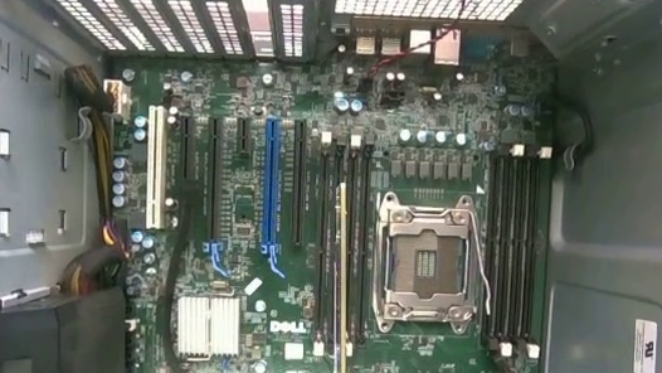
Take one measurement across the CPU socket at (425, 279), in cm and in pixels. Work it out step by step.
Actual span ≈ 8.4 cm
Edge pixels: (424, 322), (428, 207)
Span in pixels = √((428 - 424)² + (322 - 207)²) = 115 px
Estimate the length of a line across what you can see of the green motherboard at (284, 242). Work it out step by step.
Actual span ≈ 30.4 cm
Edge pixels: (131, 242), (545, 244)
Span in pixels = √((545 - 131)² + (244 - 242)²) = 414 px
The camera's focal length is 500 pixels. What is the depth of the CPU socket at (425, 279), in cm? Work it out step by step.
Distance from the camera = focal length × actual span / span in pixels = 500 × 8.4 / 115 = 36.5 cm
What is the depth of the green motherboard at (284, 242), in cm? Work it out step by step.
Distance from the camera = focal length × actual span / span in pixels = 500 × 30.4 / 414 = 36.7 cm
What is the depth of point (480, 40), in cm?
34.6
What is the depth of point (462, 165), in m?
0.360
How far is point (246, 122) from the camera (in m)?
0.354
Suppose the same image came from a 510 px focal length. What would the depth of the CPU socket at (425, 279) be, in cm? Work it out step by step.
Distance from the camera = focal length × actual span / span in pixels = 510 × 8.4 / 115 = 37.3 cm
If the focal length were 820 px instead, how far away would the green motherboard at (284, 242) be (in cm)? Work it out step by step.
Distance from the camera = focal length × actual span / span in pixels = 820 × 30.4 / 414 = 60.2 cm
